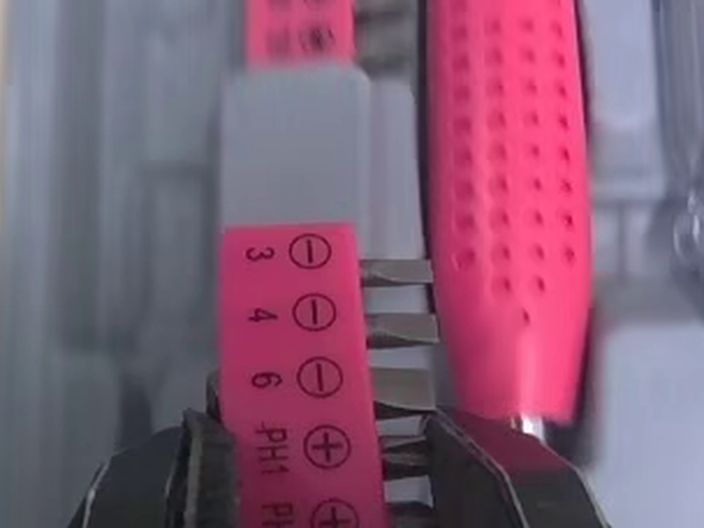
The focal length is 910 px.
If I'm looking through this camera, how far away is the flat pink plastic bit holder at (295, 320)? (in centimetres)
10.0
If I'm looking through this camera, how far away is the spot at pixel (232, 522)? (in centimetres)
7.2
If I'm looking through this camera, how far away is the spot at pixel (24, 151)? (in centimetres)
14.6
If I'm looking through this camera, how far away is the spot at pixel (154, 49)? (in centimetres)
14.4
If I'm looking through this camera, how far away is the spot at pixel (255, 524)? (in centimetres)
9.0
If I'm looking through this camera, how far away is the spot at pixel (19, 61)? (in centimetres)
15.2
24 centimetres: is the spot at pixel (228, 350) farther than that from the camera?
No
